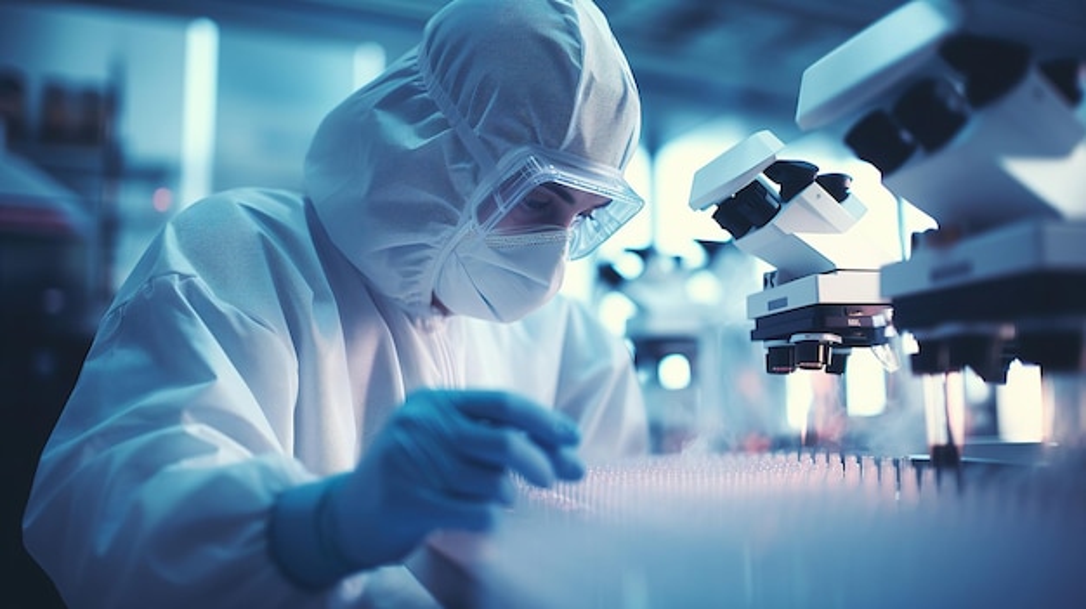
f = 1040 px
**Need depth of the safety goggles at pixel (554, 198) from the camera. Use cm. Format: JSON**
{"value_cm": 92.4}

